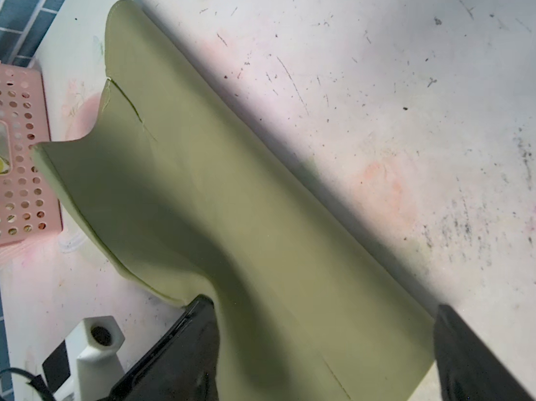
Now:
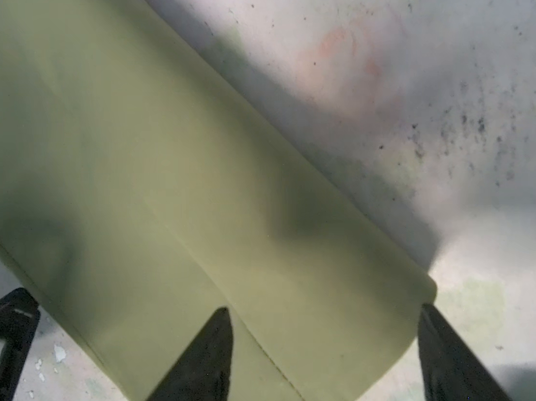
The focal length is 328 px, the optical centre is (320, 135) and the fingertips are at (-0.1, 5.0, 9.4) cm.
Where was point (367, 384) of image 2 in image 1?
[403, 400]
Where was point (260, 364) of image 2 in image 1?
[333, 387]
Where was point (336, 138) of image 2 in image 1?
[376, 230]
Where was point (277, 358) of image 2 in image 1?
[344, 382]
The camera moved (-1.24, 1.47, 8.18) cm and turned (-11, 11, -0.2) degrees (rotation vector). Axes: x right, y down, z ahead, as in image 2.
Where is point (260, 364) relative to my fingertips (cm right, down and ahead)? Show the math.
Match in image 1: (333, 387)
Lens distortion: small, but non-square pixels can throw off triangulation
Estimated depth: about 15.6 cm
Right of the camera: about -2.9 cm
Down from the camera: about 10.2 cm
From the fingertips = (right, down, depth) - fingertips = (-2.9, 10.2, 15.6) - (-0.1, 5.0, 9.4) = (-2.8, 5.2, 6.2) cm
Is that point where the fingertips would close? no
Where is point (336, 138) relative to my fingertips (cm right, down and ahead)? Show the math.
Match in image 1: (376, 230)
Lens distortion: small, but non-square pixels can throw off triangulation
Estimated depth: about 13.5 cm
Right of the camera = (x - centre x) * depth / focal length = (336 - 320) * 13.5 / 328 = 0.7 cm
Down from the camera = (y - centre y) * depth / focal length = (138 - 135) * 13.5 / 328 = 0.1 cm
From the fingertips = (right, down, depth) - fingertips = (0.7, 0.1, 13.5) - (-0.1, 5.0, 9.4) = (0.8, -4.9, 4.1) cm
Is that point where the fingertips would close? no
